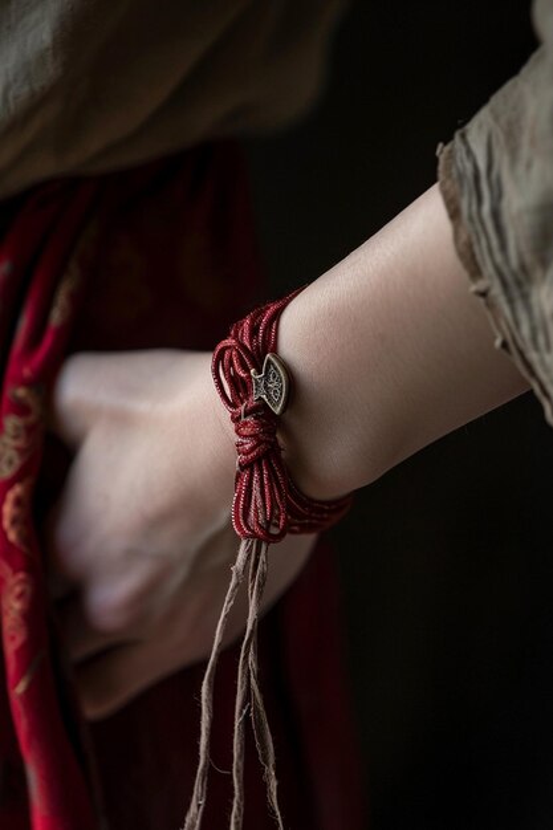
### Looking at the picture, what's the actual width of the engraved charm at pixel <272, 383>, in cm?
1.0 cm

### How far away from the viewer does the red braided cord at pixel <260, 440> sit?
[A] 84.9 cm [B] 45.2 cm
B

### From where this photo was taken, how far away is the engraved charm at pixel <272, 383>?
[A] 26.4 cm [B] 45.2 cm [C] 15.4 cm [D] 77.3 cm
B

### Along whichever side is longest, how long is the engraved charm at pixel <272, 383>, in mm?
17 mm

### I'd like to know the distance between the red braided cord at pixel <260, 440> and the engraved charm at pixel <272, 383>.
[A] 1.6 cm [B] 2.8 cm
A

